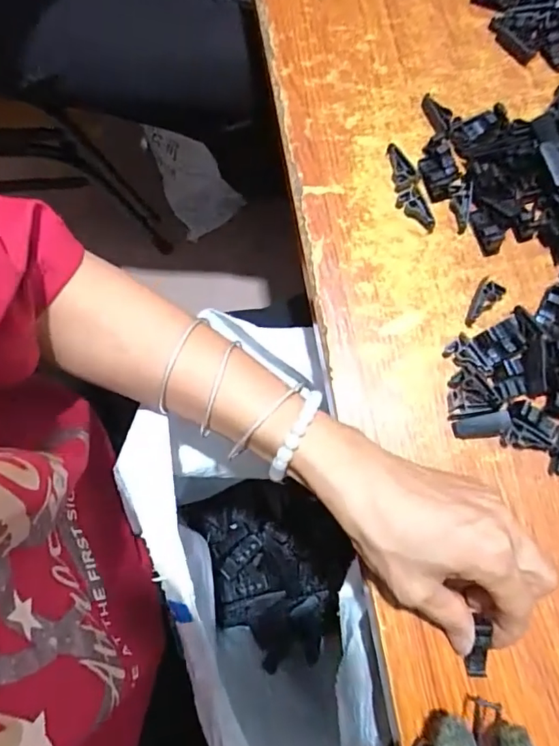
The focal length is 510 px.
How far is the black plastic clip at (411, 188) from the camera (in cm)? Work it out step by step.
Edge pixels: (395, 144), (425, 230)
True span ≈ 5.9 cm
Span in pixels = √((425 − 395)² + (230 − 144)²) = 91 px
Distance from the camera = focal length × true span / span in pixels = 510 × 5.9 / 91 = 33.1 cm
